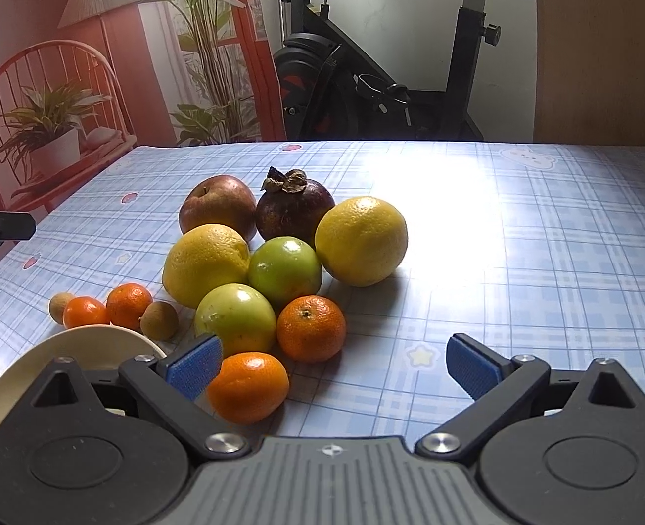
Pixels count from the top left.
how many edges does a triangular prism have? A triangular prism has nine edges.
Let me know the depth of the blue checked tablecloth seen at (558, 266). Roughly is fine. 221 millimeters
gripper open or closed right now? It's open
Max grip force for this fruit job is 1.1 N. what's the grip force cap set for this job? 1.1 N
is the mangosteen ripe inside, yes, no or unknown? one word Unknown
What's the range from the camera to the spot at (251, 125)? Roughly is fine. 1107 millimeters
What distance separates the dark mangosteen seen at (294, 211) from the camera? Roughly is fine. 251 millimeters
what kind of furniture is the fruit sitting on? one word Table
